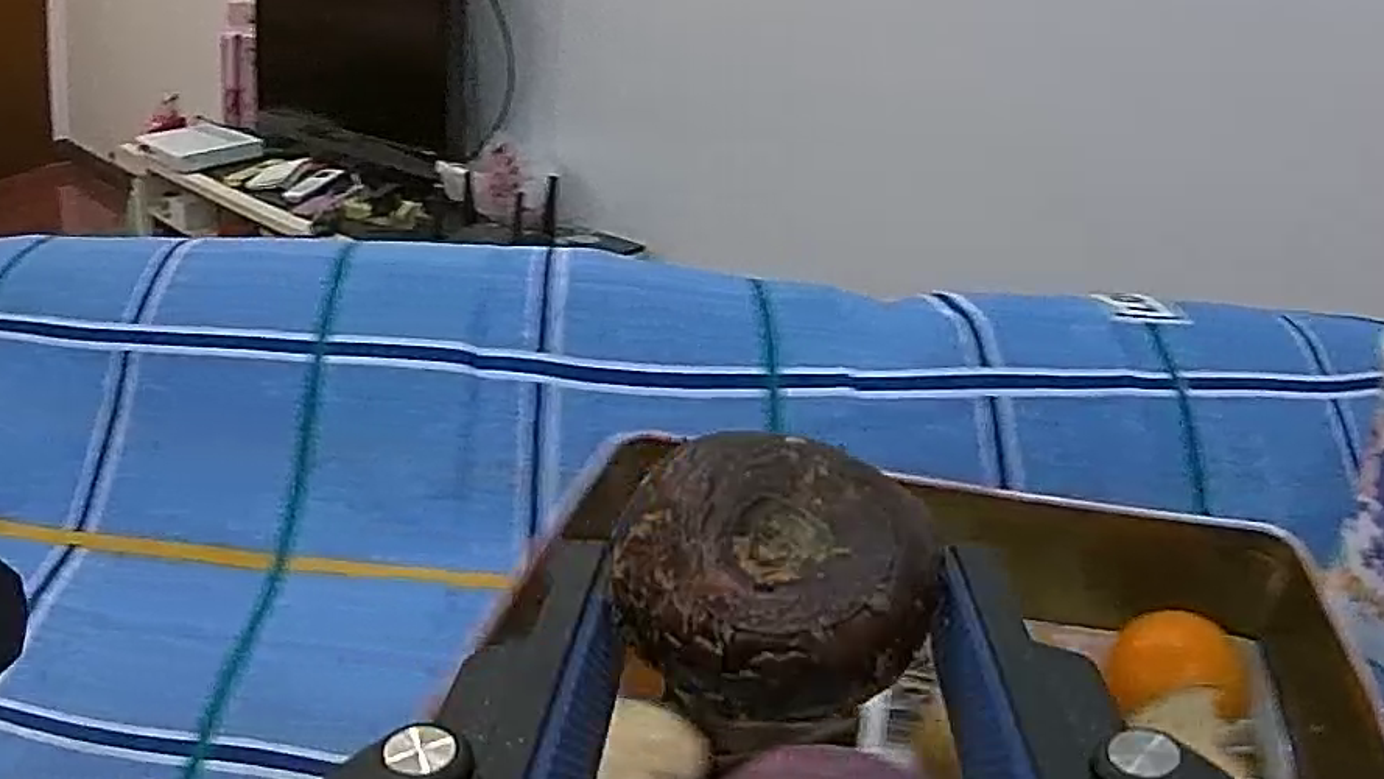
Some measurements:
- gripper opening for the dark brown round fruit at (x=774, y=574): 3.8cm
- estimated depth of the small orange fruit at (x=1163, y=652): 21.8cm
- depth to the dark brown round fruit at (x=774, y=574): 10.5cm
